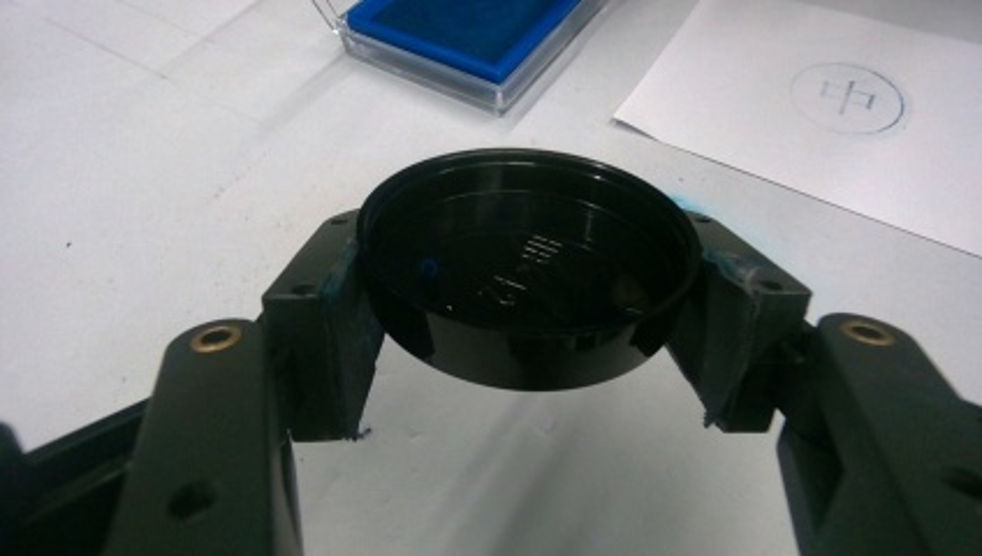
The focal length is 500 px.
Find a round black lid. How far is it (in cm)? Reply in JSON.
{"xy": [526, 272], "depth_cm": 10.5}
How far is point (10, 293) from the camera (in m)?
0.174
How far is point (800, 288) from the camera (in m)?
0.077
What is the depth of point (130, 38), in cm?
25.4
